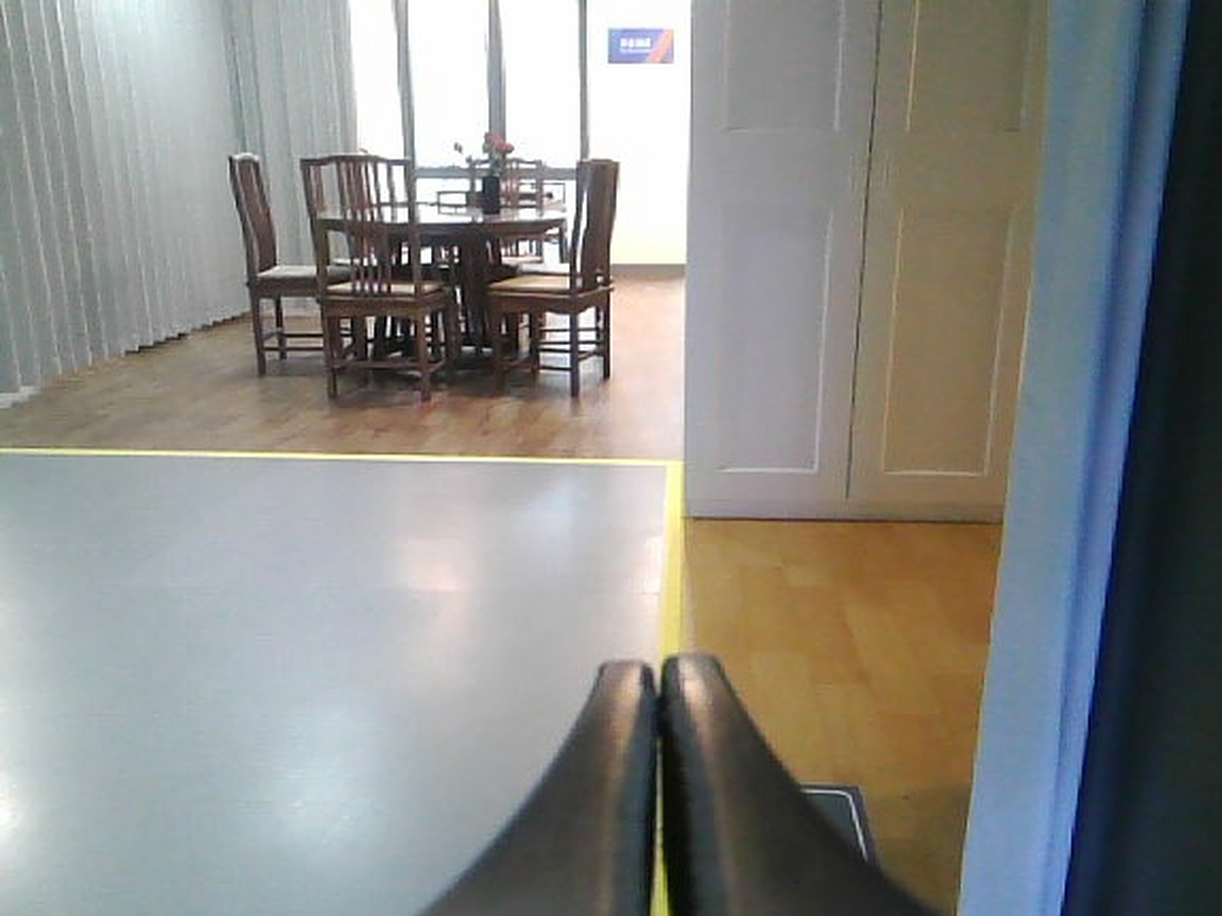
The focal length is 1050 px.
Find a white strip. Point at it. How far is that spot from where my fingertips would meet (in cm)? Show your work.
Where the fingertips would meet: at (659, 730), depth ~ 12.0 cm
White strip: at (1063, 534), depth ~ 109.1 cm
Ahead = object depth - fingertip depth = 109.1 - 12.0 = 97.1 cm
Right of the fingertips ~ 41.9 cm
Down from the fingertips ~ 3.8 cm
Distance = sqrt(ahead**2 + right**2 + down**2) = sqrt(97.1**2 + 41.9**2 + 3.8**2) = 105.8 cm
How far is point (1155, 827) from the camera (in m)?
1.004
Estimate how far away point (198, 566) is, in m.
2.709
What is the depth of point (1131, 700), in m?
1.057
